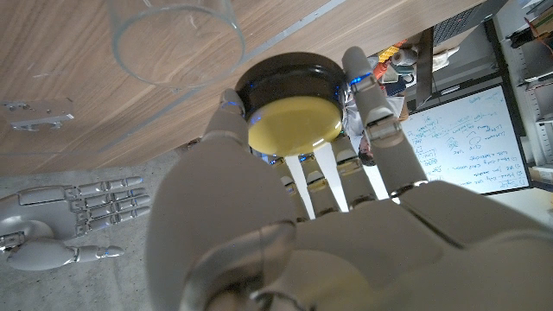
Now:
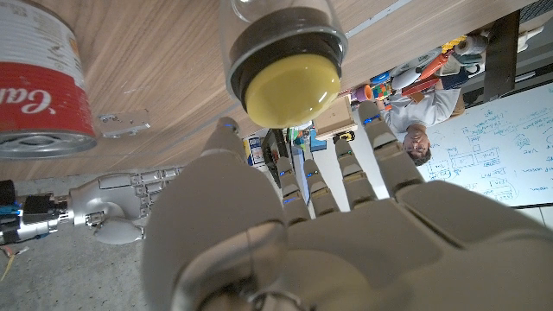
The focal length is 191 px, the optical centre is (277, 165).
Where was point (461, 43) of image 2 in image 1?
[396, 55]
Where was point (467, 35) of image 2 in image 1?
[399, 48]
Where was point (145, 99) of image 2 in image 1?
[65, 87]
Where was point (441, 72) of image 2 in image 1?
[382, 80]
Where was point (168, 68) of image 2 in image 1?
[86, 52]
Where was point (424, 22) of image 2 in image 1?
[353, 30]
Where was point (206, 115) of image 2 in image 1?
[149, 109]
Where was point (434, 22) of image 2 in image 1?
[361, 30]
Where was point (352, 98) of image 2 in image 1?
hidden
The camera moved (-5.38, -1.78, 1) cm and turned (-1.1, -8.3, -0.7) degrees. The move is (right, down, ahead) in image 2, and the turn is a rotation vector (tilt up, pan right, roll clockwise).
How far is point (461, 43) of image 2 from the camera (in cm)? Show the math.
Match in image 1: (396, 55)
Lens distortion: small, but non-square pixels can throw off triangulation
Estimated depth ≈ 62.5 cm
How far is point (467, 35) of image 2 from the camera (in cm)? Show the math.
Match in image 1: (399, 48)
Lens distortion: small, but non-square pixels can throw off triangulation
Estimated depth ≈ 61.5 cm
